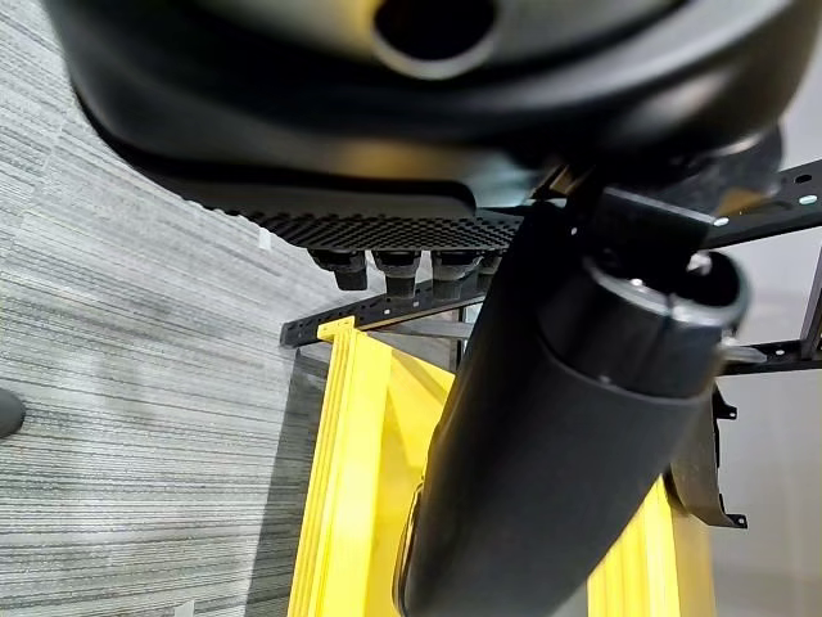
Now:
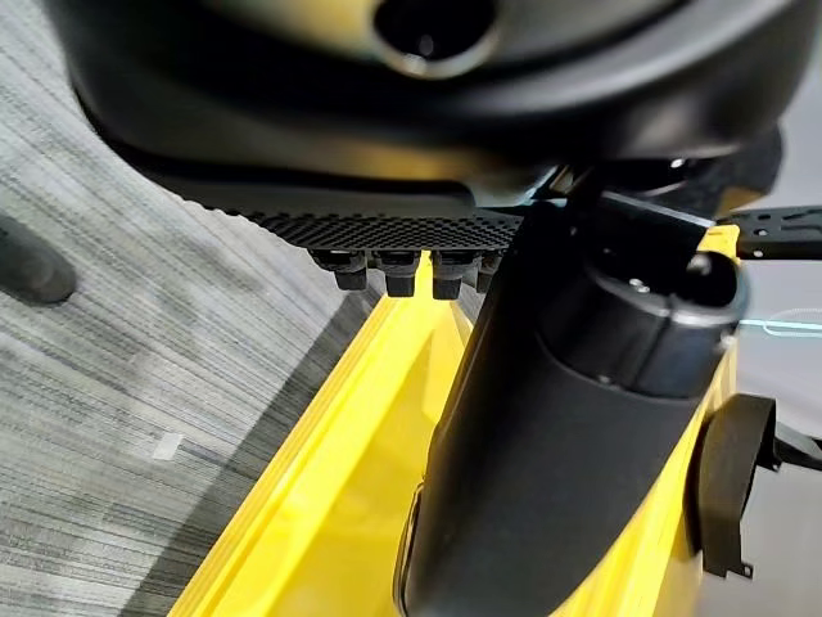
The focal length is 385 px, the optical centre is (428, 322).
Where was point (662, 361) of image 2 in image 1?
on the gripper
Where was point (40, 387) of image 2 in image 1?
out of view
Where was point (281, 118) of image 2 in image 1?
on the gripper
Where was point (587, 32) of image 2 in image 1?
on the gripper
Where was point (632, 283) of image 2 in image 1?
on the gripper
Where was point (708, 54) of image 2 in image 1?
on the gripper
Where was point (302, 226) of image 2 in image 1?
on the gripper
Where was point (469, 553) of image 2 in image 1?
on the gripper
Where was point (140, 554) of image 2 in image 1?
out of view
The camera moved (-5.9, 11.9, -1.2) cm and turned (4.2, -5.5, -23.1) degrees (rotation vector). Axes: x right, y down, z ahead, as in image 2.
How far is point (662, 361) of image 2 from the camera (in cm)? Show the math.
Same point in image 1: it moves with the camera, so can't triangulate
Estimated depth ≈ 5.3 cm
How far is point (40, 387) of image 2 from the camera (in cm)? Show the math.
Same point in image 1: out of view, so can't triangulate
Estimated depth ≈ 46.4 cm
